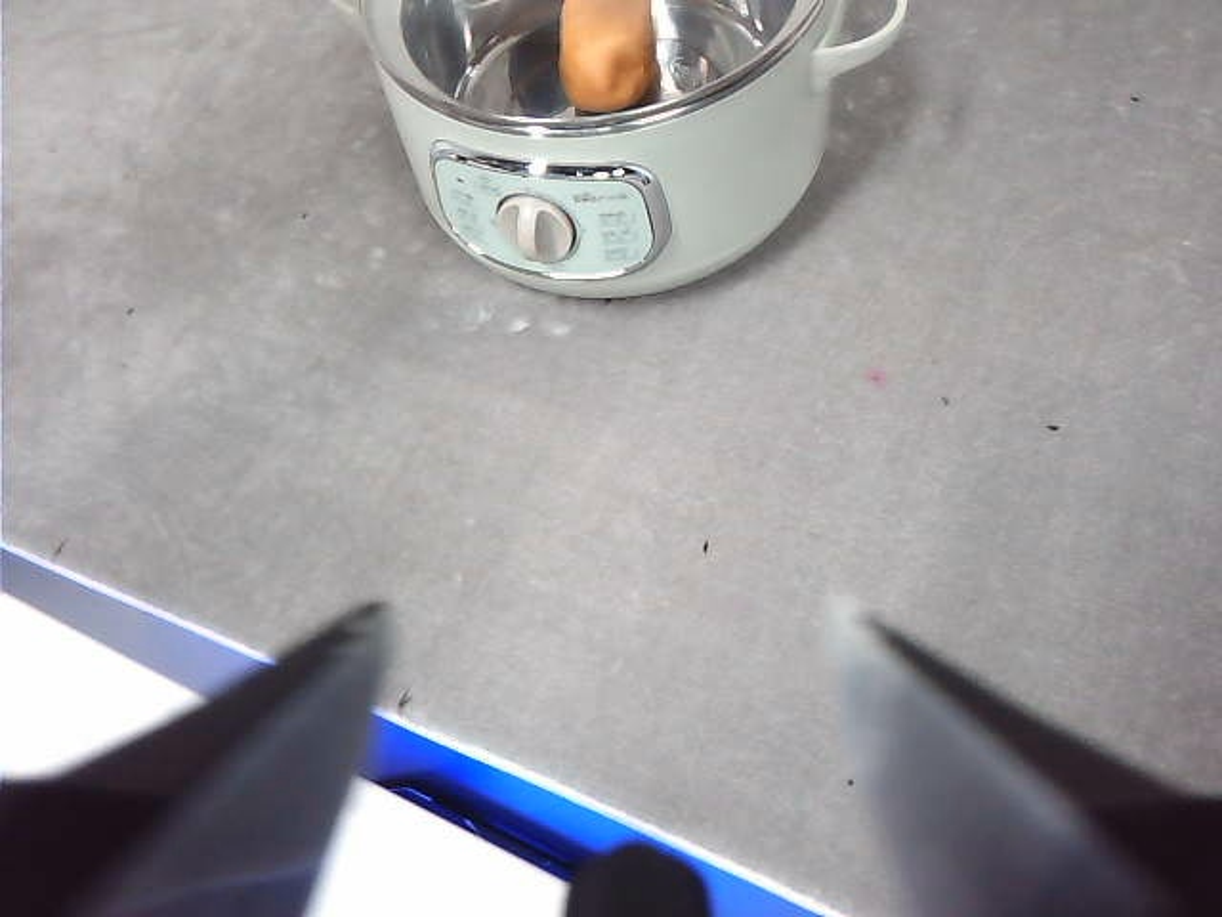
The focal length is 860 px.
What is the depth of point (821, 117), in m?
0.459
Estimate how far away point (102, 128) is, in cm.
61.6
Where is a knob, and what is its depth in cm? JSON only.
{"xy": [537, 228], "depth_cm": 41.9}
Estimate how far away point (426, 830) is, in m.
0.385
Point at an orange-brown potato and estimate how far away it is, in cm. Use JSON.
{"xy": [608, 65], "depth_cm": 46.0}
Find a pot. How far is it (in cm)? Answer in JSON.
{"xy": [634, 201], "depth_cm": 40.8}
